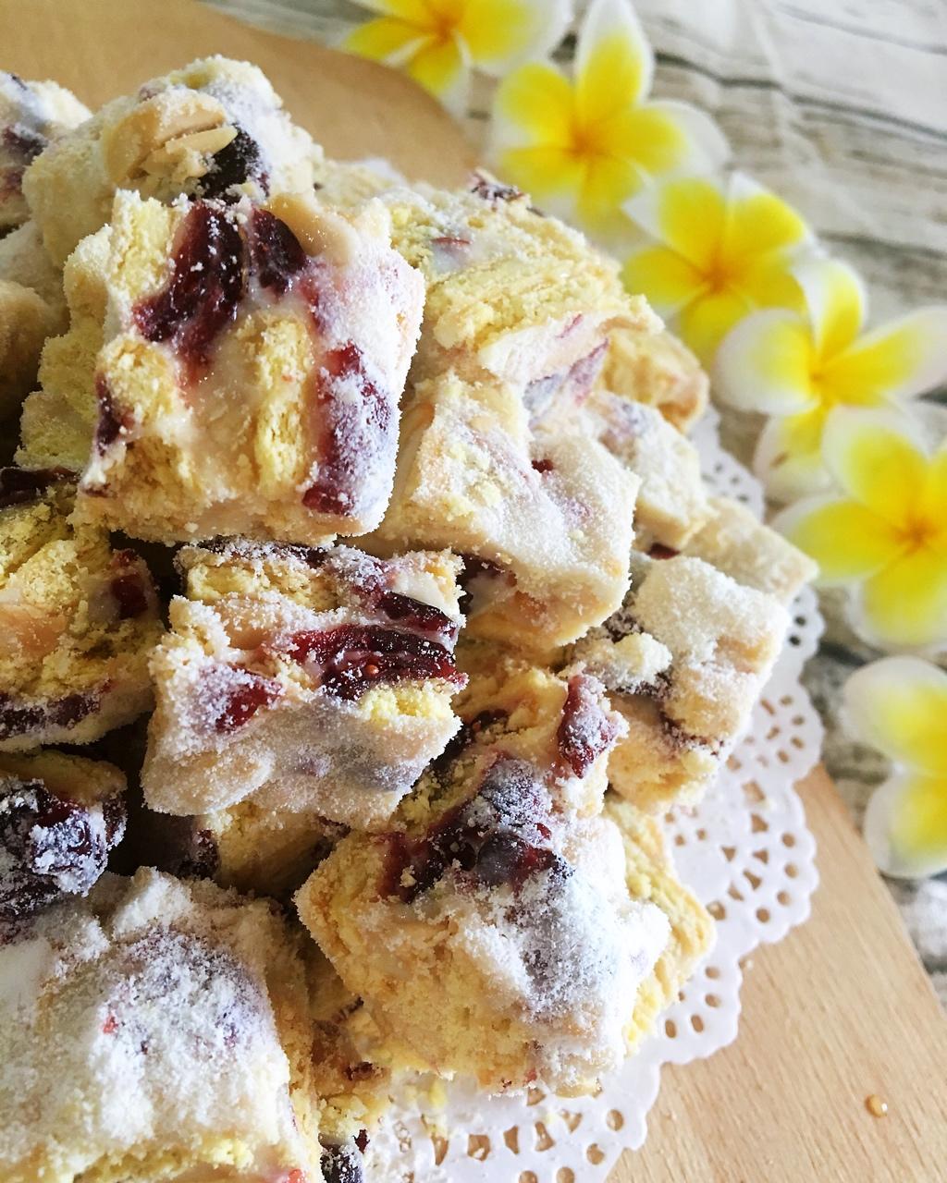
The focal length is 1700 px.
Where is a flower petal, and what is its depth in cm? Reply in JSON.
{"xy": [840, 539], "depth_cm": 29.4}
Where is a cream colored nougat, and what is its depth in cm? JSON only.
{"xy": [303, 681], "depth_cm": 18.1}
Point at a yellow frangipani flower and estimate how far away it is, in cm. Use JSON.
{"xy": [715, 253], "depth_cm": 31.6}
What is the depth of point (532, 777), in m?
0.197
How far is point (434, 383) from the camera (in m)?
0.207
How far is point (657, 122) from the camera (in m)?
0.327
